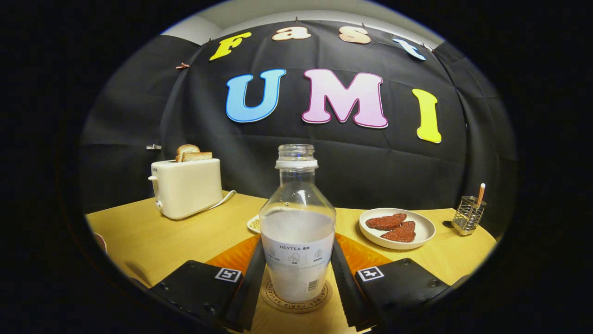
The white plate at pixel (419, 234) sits 22.9 cm from the camera.
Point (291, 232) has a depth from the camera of 9.4 cm.
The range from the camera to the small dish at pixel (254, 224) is 29.4 cm.
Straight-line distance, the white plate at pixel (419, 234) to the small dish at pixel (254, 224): 36.7 cm.
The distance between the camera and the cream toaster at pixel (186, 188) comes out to 31.7 cm.
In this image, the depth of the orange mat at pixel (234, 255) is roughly 9.5 cm.
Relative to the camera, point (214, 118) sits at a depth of 65.3 cm.
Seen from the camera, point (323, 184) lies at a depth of 58.7 cm.
